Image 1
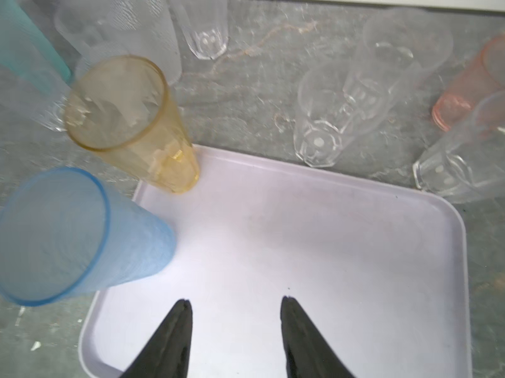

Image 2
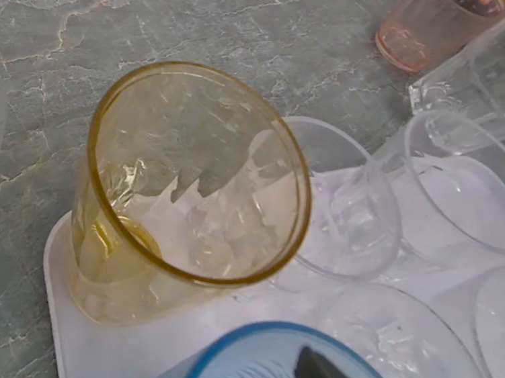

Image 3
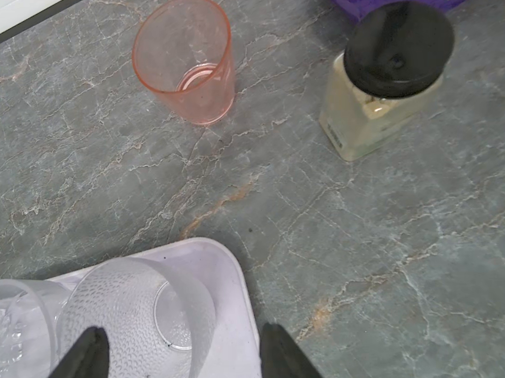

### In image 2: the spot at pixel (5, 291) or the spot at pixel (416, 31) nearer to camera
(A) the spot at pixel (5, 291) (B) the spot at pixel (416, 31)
A

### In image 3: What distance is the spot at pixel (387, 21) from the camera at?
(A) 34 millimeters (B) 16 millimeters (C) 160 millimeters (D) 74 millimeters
C

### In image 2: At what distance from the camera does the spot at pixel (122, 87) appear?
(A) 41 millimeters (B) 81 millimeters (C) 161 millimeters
C

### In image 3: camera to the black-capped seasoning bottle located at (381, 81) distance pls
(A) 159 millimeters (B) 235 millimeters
A

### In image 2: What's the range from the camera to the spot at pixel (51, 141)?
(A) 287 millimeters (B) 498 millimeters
A

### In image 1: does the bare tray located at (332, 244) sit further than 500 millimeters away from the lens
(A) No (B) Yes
A

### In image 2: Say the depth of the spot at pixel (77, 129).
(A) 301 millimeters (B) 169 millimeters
A

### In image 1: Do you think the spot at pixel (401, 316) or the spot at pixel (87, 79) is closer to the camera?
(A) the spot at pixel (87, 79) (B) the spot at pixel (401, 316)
A

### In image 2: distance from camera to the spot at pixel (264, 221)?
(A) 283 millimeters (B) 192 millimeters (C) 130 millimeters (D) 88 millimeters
B

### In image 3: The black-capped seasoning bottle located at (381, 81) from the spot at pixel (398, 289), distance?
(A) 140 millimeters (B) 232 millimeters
A

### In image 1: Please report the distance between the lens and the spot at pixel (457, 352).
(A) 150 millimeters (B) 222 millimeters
B

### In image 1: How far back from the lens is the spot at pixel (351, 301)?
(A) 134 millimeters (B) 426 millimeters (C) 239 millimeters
C

